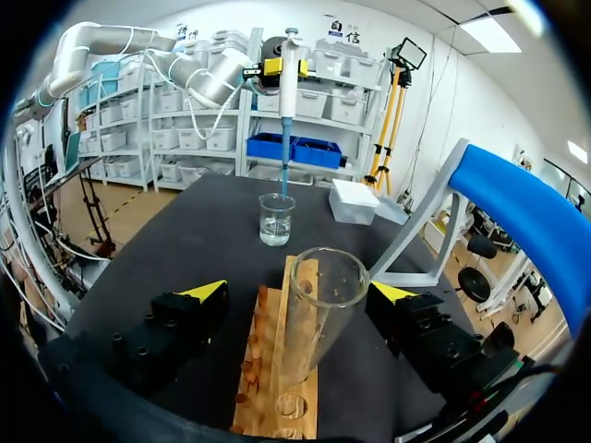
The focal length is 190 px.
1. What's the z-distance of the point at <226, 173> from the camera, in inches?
About 76.0 inches
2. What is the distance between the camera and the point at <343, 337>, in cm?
About 22.0 centimetres
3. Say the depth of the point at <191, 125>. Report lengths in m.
About 1.955 metres
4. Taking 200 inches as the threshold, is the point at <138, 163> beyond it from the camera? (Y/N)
N
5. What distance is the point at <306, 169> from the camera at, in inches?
About 83.4 inches
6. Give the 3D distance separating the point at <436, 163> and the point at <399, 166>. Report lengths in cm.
About 63.6 centimetres
